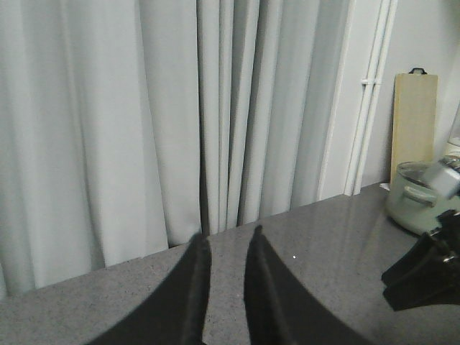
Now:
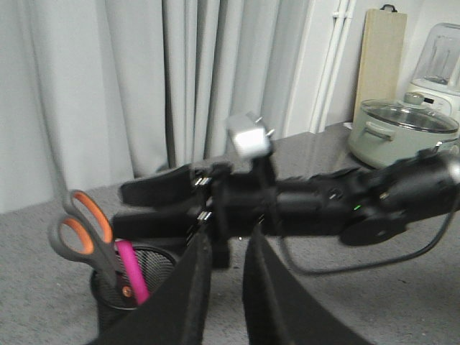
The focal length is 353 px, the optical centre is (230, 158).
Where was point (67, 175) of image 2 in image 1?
[105, 247]
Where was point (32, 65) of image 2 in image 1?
[79, 146]
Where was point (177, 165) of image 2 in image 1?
[211, 233]
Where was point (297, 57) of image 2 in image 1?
[328, 123]
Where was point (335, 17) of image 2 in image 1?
[364, 84]
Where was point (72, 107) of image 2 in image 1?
[113, 182]
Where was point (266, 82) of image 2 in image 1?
[297, 147]
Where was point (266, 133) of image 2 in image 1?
moved
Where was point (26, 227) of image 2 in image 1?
[65, 303]
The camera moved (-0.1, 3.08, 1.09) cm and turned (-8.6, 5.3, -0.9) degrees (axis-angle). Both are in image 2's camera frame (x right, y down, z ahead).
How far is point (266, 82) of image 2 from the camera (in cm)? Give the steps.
Same point in image 1: (297, 147)
Lens distortion: small
Without the rotation = (297, 147) rotated by (8.6, -5.3, 0.9) degrees = (265, 95)
Shift in y = 95 - 82 = 13 px
Pixels from centre = 95 - 158 = -63 px
Depth = (focal length × move down - pixels from centre × move ahead) / shift = (353 × 3.08 - (-63) × 1.09) / 13 = (1087.24 - (-68.67)) / 13 = 1155.91 / 13 = 88.9 cm
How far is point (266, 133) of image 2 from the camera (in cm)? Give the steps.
Same point in image 1: it moved, so can't triangulate
Estimated depth ≈ 28.1 cm
